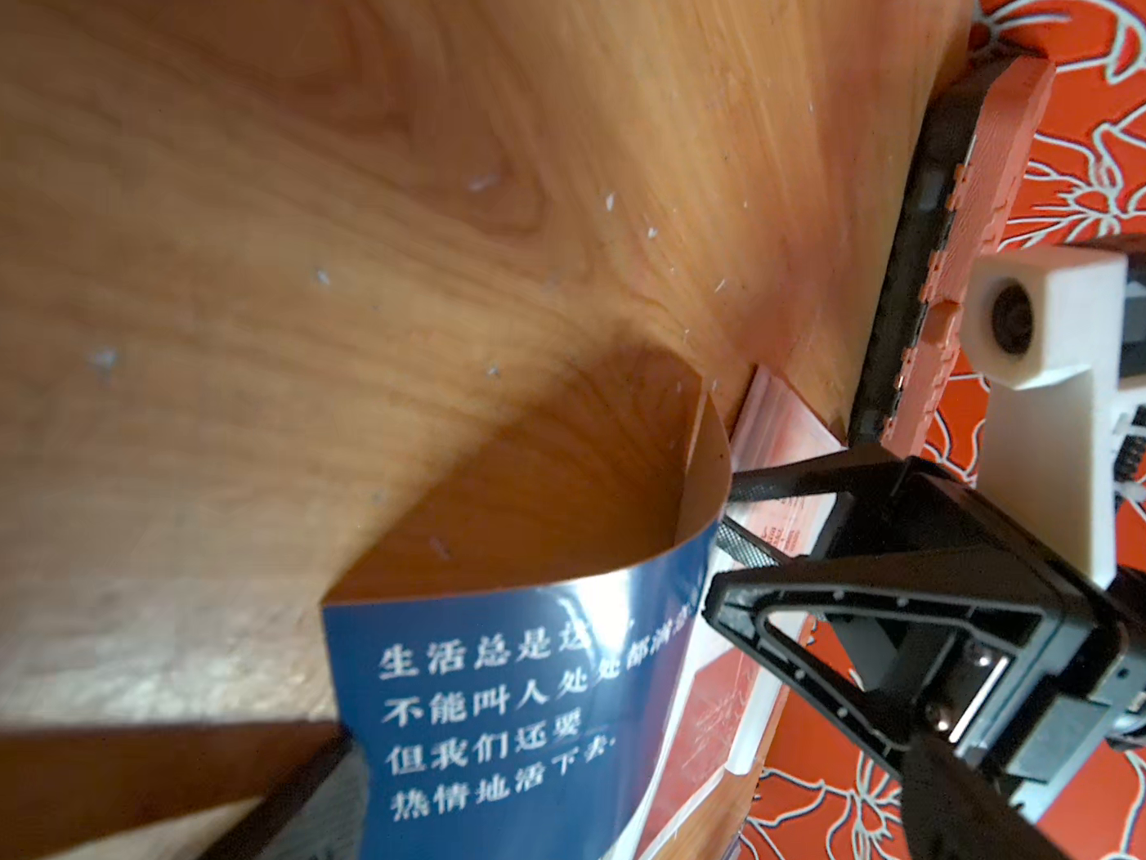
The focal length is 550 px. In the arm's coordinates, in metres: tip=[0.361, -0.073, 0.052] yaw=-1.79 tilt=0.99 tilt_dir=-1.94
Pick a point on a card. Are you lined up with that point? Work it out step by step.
Card: pixel (513, 742)
Going straight down, the gripper lands at: (544, 705)
Gap right in the picture ≈ -0.006 m
Gap up in the picture ≈ -0.005 m
Picture right, in the arm's axes = (cos(yaw), sin(yaw)) = (cos(-1.79), sin(-1.79)) = (-0.217, -0.976)
Picture up, in the arm's axes = (-sin(yaw), cos(yaw)) = (0.976, -0.217)
Move = gap right · picture right + gap up · picture up = -0.006 · (-0.217, -0.976) + (-0.005) · (0.976, -0.217) = (-0.004, 0.007) m
Goal = tip + move = (0.361, -0.073) + (-0.004, 0.007) = (0.357, -0.066) m
Distance to move = √((-0.004)² + 0.007²) = 0.008 m
Lined up (within 0.02 m)? 0.008 < 0.02, so yes
